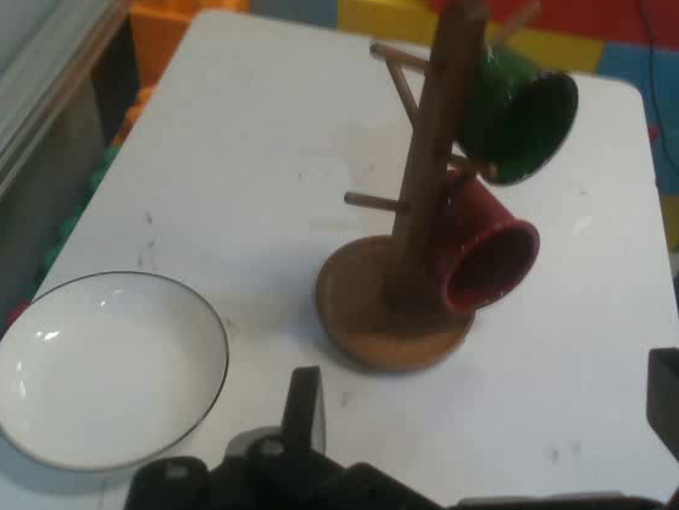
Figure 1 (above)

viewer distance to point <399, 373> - 64.7 cm
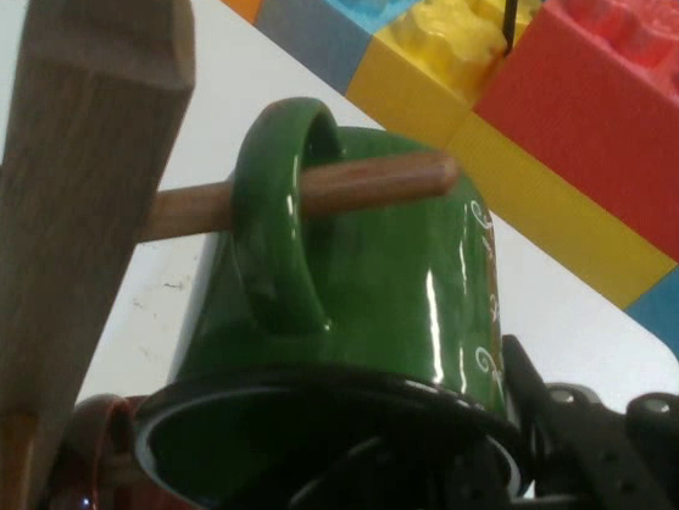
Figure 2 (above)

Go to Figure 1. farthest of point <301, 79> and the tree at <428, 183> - point <301, 79>
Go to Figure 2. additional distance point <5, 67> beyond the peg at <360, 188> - 38.1 cm
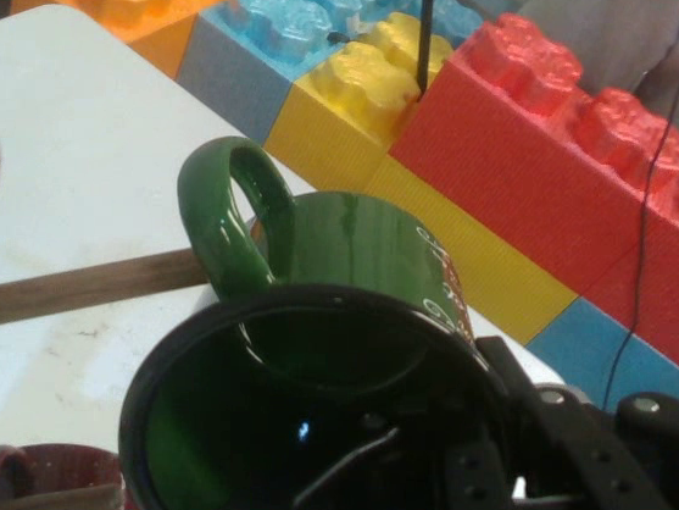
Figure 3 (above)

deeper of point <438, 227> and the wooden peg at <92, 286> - point <438, 227>
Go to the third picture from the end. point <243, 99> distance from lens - 86.7 cm
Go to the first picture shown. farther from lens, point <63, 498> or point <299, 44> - point <299, 44>
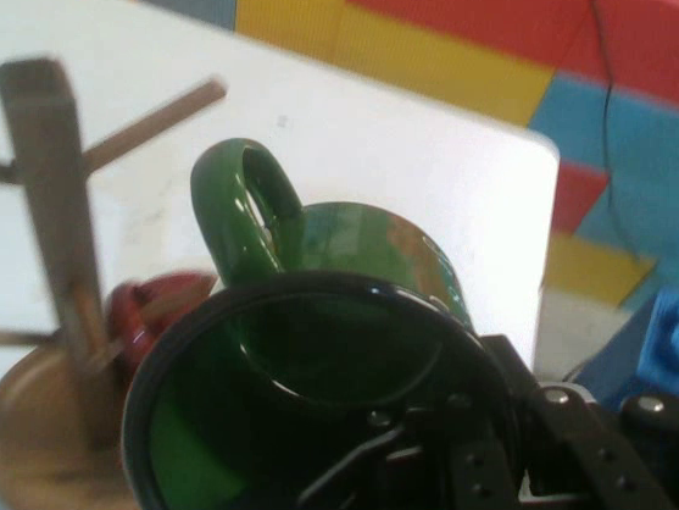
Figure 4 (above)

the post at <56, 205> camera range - 27.4 cm
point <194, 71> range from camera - 71.5 cm
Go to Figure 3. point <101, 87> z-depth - 63.0 cm
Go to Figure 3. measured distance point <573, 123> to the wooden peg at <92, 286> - 78.0 cm
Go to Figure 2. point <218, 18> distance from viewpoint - 62.6 cm
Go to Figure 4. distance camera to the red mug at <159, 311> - 38.0 cm
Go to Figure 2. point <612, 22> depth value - 75.7 cm
